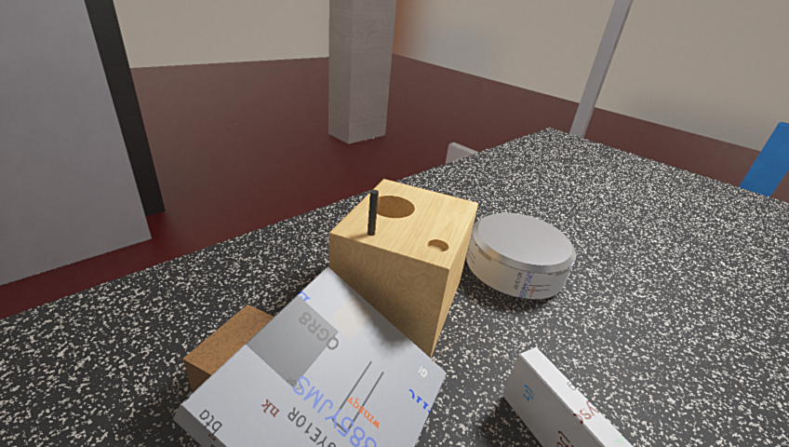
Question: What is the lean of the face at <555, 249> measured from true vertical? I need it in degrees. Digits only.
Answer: 90

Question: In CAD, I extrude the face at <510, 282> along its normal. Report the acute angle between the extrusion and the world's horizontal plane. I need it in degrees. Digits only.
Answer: 0

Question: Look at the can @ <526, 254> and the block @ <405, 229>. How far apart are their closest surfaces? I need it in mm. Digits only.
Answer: 14

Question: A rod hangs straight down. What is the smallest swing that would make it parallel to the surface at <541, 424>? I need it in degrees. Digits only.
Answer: 0

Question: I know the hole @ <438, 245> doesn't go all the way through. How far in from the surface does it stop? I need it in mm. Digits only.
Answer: 4

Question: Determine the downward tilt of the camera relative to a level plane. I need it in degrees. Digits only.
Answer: 32

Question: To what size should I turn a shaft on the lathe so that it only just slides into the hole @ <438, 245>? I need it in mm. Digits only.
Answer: 13

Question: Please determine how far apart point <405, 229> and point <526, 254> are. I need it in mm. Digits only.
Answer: 114

